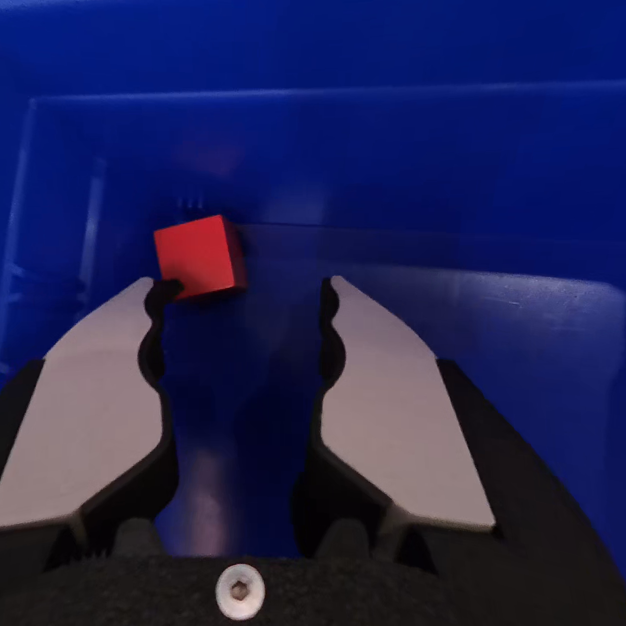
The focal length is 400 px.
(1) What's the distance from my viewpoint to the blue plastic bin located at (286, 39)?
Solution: 2.8 inches
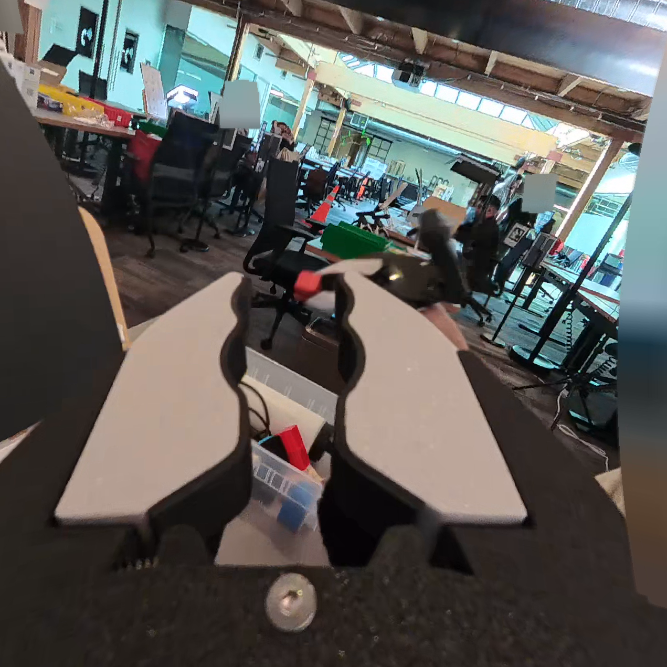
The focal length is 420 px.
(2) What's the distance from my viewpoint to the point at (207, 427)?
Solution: 2.9 inches
